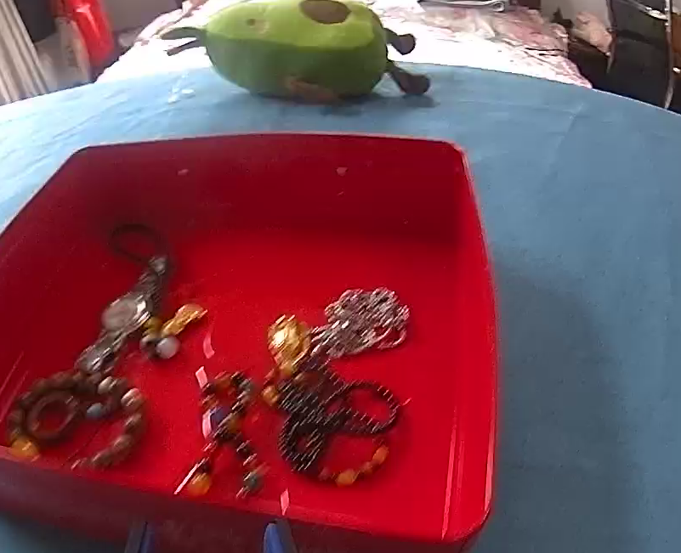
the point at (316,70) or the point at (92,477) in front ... The point at (92,477)
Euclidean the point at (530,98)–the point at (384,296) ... 37.8 centimeters
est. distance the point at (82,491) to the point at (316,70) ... 43.0 centimeters
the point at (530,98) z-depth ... 53.4 centimeters
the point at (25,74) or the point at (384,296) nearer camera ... The point at (384,296)
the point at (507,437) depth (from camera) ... 22.8 centimeters
